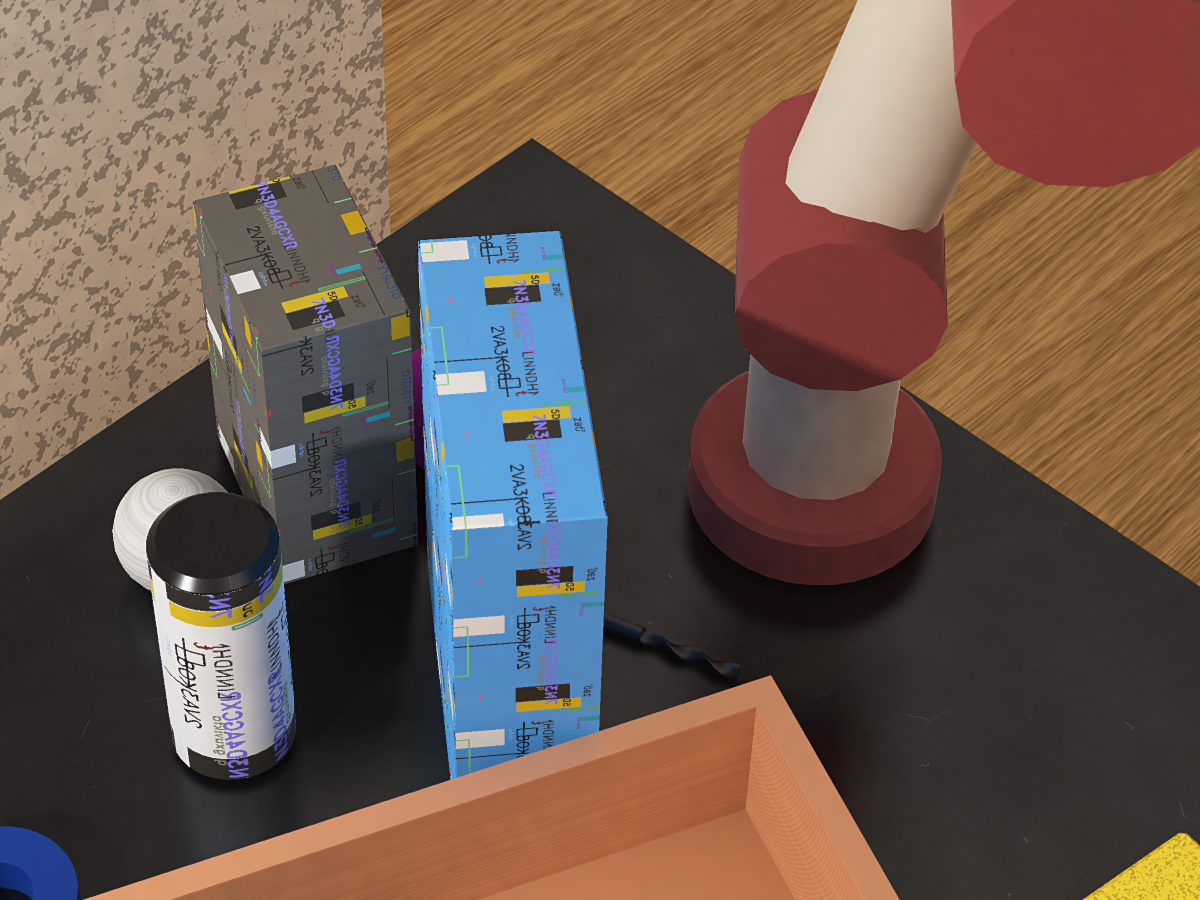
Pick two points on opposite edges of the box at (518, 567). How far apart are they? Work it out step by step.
True size ≈ 20.9 cm
Edge pixels: (497, 235), (531, 752)
Apparent size = √((531 - 497)² + (752 - 235)²) = 518 px
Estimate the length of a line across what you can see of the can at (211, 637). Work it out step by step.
True size ≈ 5.2 cm
Edge pixels: (159, 642), (287, 630)
Apparent size = √((287 - 159)² + (642 - 630)²) = 129 px
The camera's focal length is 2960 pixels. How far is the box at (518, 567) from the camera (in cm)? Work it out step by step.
Distance = focal length × true size / apparent size = 2960 × 20.9 / 518 = 119.4 cm
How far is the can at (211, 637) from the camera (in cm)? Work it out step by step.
Distance = focal length × true size / apparent size = 2960 × 5.2 / 129 = 119.3 cm
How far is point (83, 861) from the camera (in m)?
1.232
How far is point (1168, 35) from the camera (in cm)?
91.6
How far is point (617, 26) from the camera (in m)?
2.667
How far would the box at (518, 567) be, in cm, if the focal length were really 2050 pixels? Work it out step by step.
Distance = focal length × true size / apparent size = 2050 × 20.9 / 518 = 82.7 cm
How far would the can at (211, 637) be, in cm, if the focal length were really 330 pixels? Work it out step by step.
Distance = focal length × true size / apparent size = 330 × 5.2 / 129 = 13.3 cm
